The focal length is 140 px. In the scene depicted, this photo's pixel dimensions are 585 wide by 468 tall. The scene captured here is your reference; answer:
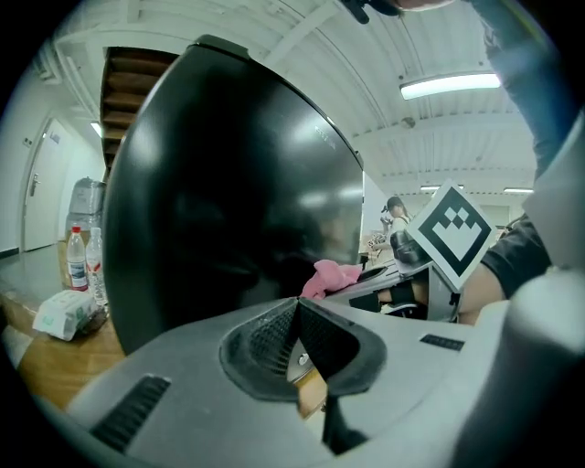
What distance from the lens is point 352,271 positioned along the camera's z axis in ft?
0.535

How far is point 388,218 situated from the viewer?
142.9 centimetres

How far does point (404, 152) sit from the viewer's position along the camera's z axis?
2158mm

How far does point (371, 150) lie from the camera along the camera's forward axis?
7.908 feet

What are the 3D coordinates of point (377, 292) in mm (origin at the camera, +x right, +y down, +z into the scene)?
(77, 60, 112)

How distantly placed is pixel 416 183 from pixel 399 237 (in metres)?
4.322

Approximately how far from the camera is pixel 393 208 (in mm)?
1363

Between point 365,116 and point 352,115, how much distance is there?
20.1 centimetres

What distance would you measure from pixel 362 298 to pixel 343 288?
0.100ft

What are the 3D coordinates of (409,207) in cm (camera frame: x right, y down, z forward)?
(387.8, -73.9, 388.0)

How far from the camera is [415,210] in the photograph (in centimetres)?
373.2

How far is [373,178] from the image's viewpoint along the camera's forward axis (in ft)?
10.428

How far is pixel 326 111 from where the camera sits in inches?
63.00

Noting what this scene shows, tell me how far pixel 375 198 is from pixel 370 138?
3.341 m

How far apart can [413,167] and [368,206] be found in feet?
8.163

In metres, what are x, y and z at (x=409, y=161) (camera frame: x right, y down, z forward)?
(2.535, -1.532, 2.387)

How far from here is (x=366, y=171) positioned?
286.5cm
